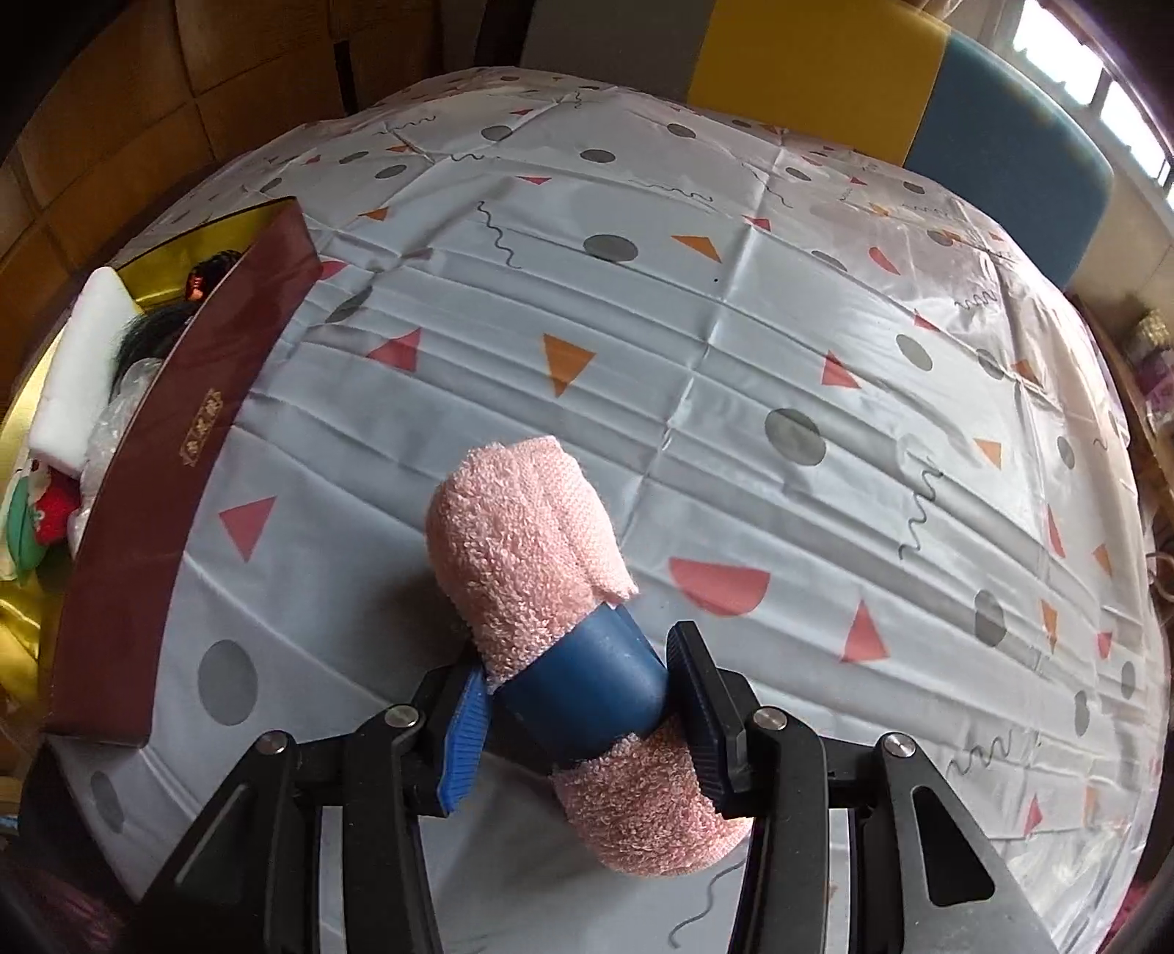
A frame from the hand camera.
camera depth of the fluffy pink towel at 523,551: 4.0 in.
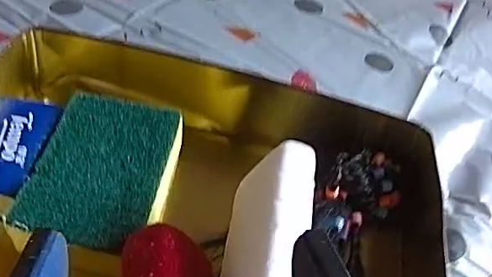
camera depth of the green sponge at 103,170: 10.6 in.
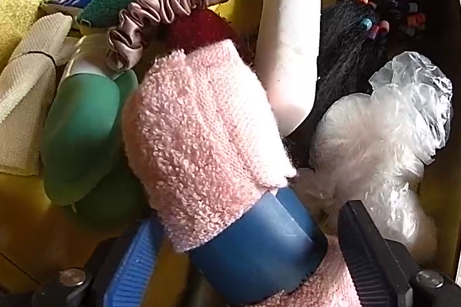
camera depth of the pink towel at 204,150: 4.0 in.
